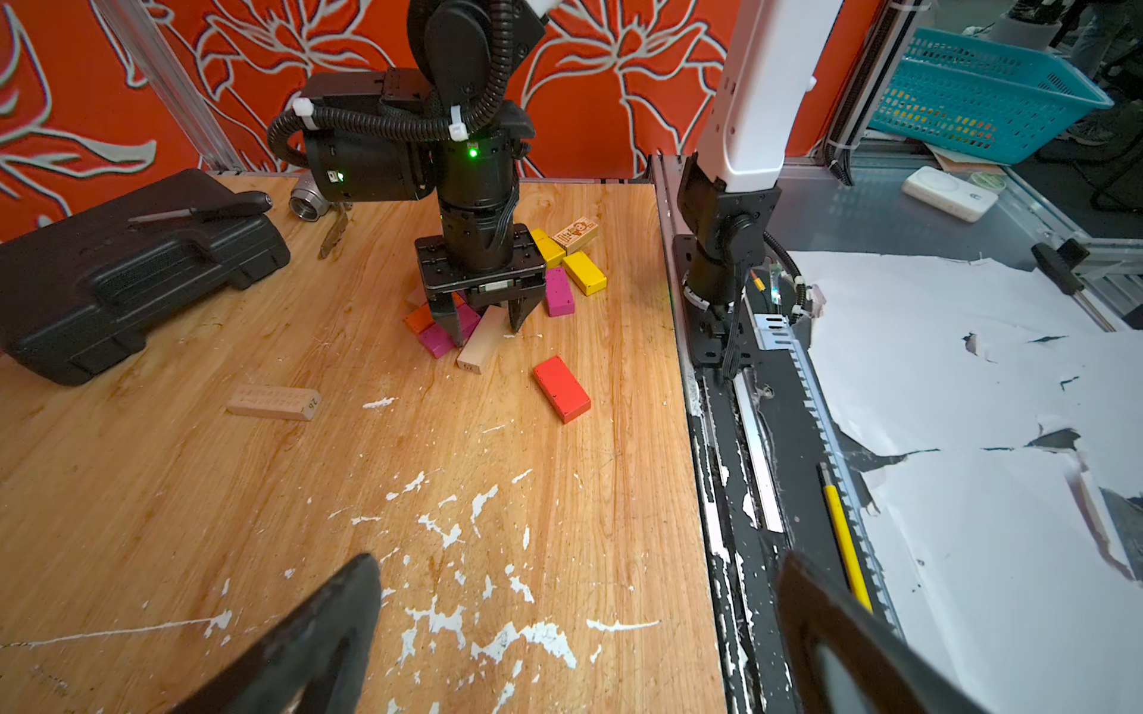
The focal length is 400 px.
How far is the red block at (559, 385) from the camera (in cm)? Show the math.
True size: about 6.3 cm
Opposite edges: (543, 362), (580, 415)
Apparent size = sqrt((580 - 543)^2 + (415 - 362)^2) = 65 px
Depth = focal length * true size / apparent size = 400 * 6.3 / 65 = 38.8 cm
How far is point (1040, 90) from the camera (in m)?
0.60
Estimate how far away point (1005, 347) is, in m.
0.43
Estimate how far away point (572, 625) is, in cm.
27.8
